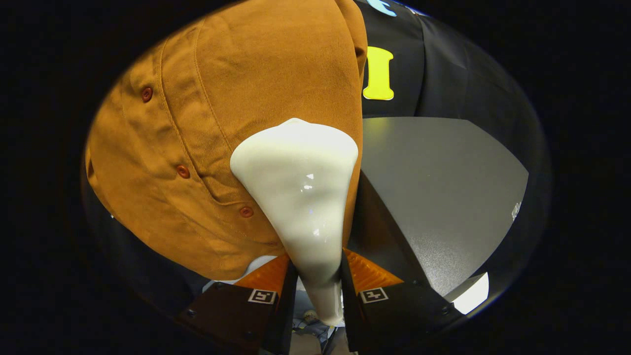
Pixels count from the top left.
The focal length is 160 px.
If I drew a straight line from the glossy cream-white garment steamer seen at (301, 197) to the hanging orange-brown buttoned corduroy shirt seen at (222, 98), how long would it be?
=> 10.2 cm.
Is the glossy cream-white garment steamer seen at (301, 197) at less than 6.3 cm from the camera?
=> No.
From the camera's point of view, is the point at (408, 144) or the hanging orange-brown buttoned corduroy shirt seen at (222, 98) farther away?
=> The point at (408, 144).
Can you see whether the point at (306, 144) or the point at (451, 147) is farther from the camera?
=> The point at (451, 147).
Where along the depth axis is the point at (313, 117), counting from the camera?
=> 11.0 cm.
I need to know: is the point at (392, 281) over 3.2 cm from the camera?
=> Yes.
So how far away from us is the point at (326, 255) in this picture?
=> 11.0 cm.
What's the range from the camera to the point at (265, 242)?
=> 18.7 cm.
